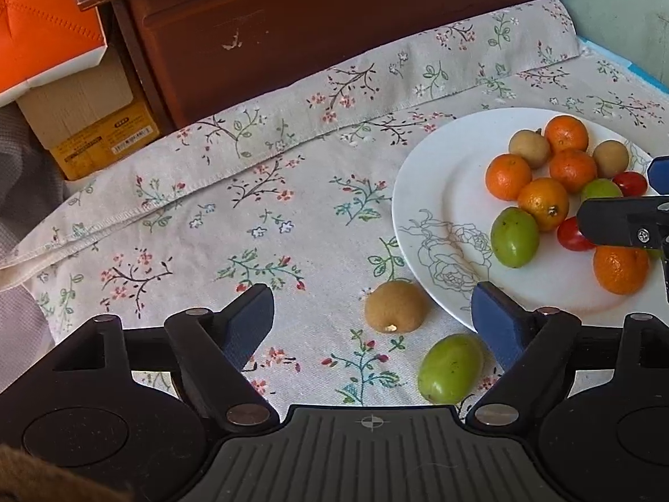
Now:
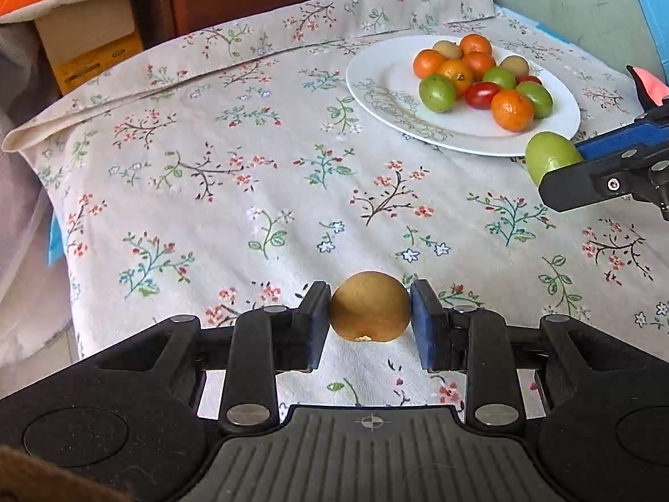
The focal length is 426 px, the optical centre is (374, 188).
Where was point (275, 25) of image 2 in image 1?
[295, 107]
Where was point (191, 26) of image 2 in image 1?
[188, 114]
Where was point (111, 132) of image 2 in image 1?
[98, 281]
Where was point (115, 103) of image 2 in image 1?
[102, 233]
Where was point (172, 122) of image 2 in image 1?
[167, 273]
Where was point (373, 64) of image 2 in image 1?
[431, 170]
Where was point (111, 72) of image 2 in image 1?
[95, 186]
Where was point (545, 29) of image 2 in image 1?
[639, 72]
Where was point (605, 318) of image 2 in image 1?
out of view
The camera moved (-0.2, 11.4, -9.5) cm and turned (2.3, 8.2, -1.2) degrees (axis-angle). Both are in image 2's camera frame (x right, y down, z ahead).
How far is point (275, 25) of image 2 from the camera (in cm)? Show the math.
Match in image 1: (295, 107)
Lens distortion: too large to triangulate
Depth by eye ≈ 39.7 cm
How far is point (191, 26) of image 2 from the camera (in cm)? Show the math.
Match in image 1: (188, 114)
Lens distortion: too large to triangulate
Depth by eye ≈ 38.2 cm
